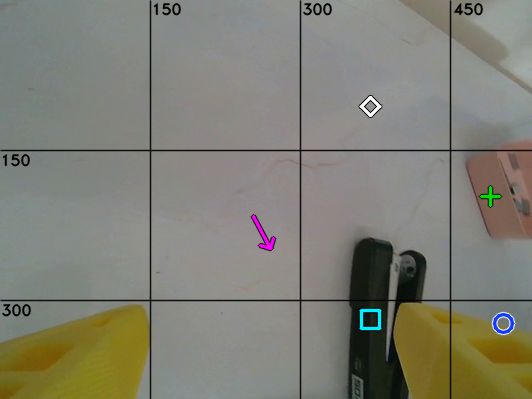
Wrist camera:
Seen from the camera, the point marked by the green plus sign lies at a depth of 430 mm.
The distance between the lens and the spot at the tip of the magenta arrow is 263 mm.
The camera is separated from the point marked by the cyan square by 270 mm.
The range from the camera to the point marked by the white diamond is 371 mm.
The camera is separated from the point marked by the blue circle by 418 mm.
